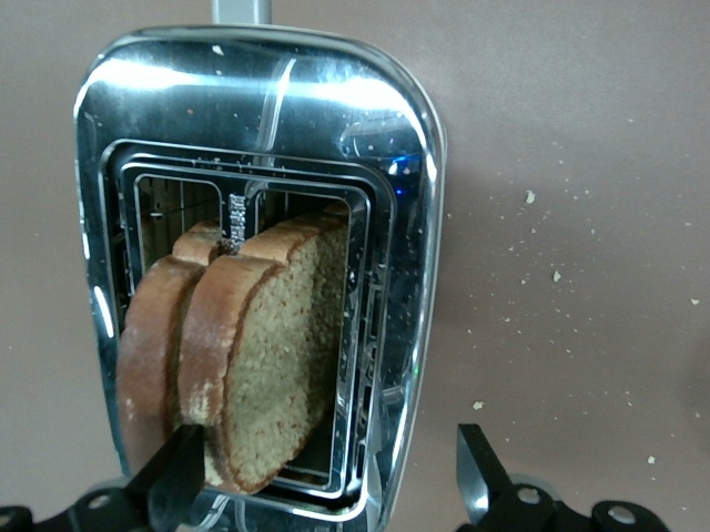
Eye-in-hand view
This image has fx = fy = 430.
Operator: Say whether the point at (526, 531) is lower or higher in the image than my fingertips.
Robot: lower
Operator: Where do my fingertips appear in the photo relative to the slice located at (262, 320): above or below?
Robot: below
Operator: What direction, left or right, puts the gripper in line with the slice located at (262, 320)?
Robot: left
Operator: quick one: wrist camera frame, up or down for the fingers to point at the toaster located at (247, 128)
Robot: up
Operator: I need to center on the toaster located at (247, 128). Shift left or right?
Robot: left
